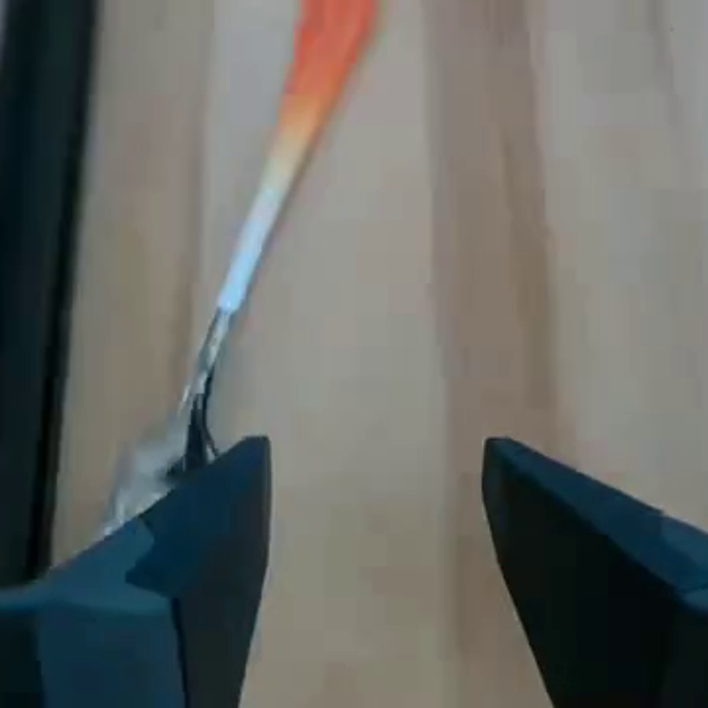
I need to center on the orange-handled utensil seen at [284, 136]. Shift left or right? left
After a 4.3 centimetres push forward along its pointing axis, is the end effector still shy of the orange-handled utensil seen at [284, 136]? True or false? true
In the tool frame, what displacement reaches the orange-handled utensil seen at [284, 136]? 2.4 centimetres to the left, 5.3 centimetres up and 9.8 centimetres forward
